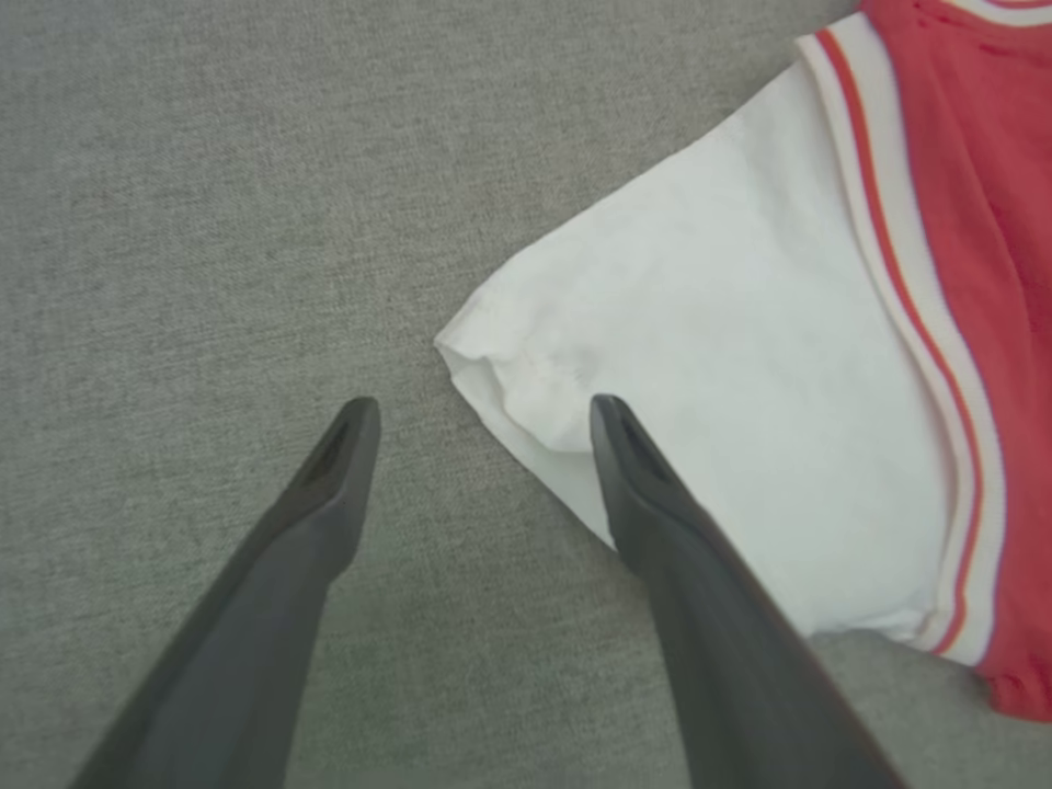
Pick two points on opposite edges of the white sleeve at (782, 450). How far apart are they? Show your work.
Physical size ≈ 13.2 cm
Endpoints: (609, 196), (910, 636)
Size in pixels = √((910 - 609)² + (636 - 196)²) = 533 px
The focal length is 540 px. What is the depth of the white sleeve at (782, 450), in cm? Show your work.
Distance = focal length × physical size / size in pixels = 540 × 13.2 / 533 = 13.4 cm
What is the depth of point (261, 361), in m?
0.128
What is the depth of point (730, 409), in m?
0.134
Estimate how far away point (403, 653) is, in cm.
12.2
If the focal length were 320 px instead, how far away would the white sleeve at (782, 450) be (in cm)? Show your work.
Distance = focal length × physical size / size in pixels = 320 × 13.2 / 533 = 7.9 cm
